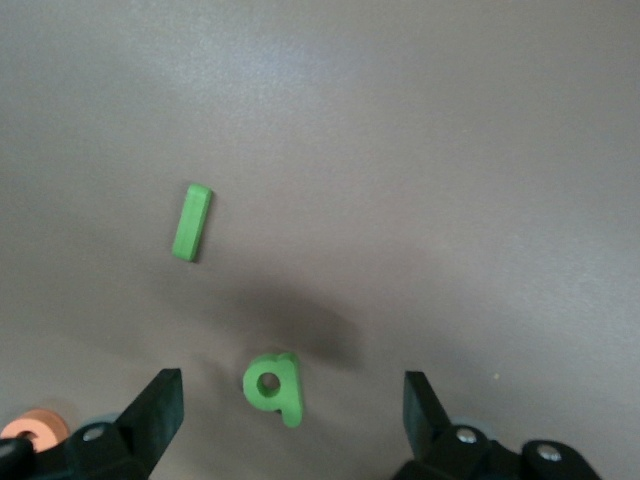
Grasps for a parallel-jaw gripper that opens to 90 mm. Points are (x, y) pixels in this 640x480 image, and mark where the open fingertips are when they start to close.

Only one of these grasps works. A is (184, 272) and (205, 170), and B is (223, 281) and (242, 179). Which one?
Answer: A

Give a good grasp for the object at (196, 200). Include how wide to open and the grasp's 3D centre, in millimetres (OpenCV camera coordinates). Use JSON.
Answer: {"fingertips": [[158, 211], [229, 232]], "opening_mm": 32, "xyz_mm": [-55, -8, 167]}

